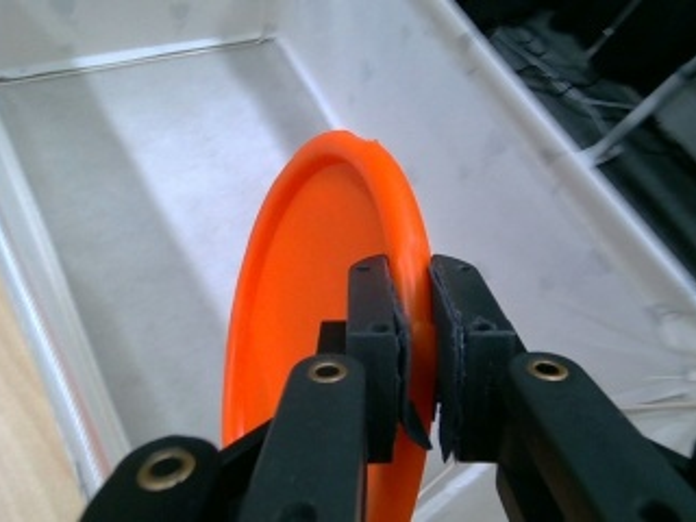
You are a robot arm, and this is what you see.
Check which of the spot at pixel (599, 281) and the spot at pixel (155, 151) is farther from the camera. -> the spot at pixel (155, 151)
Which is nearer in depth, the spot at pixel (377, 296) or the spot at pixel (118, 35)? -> the spot at pixel (377, 296)
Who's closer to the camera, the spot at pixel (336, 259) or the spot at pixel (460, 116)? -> the spot at pixel (336, 259)
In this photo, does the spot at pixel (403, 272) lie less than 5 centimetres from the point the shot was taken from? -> nope
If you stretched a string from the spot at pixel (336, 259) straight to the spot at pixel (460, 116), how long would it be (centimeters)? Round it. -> 20 centimetres
